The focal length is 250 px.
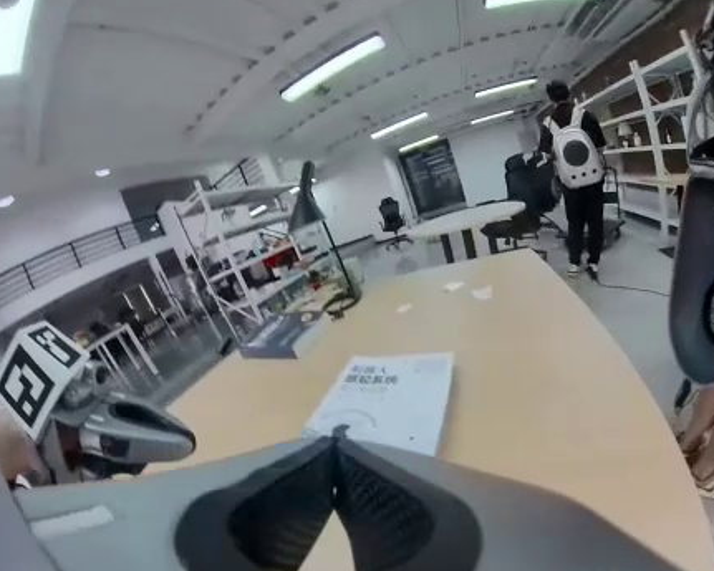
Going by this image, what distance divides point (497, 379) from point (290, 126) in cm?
467.5

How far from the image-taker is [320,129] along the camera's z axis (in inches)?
173.10

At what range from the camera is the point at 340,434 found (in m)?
0.290

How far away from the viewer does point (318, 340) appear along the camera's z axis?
65.7 centimetres

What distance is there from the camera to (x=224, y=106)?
89.74 inches

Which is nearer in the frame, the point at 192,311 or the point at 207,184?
the point at 192,311

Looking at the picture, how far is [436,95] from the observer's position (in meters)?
4.325

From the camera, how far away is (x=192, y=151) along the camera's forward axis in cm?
269.3

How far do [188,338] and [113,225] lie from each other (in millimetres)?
5136

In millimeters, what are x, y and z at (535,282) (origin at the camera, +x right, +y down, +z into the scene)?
(426, -16, 542)

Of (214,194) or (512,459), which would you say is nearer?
(512,459)

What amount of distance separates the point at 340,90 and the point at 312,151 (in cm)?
201.9

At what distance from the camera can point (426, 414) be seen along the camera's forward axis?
27.9 centimetres

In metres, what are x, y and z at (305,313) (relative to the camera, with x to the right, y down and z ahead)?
(-0.156, 0.085, 0.752)

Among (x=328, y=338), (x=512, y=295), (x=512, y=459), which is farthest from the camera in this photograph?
(x=328, y=338)

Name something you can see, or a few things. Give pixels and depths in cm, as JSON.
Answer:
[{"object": "white book", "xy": [393, 396], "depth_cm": 33.0}]

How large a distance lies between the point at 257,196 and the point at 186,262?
4.935 metres

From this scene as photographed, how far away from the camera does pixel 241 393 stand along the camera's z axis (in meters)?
0.513
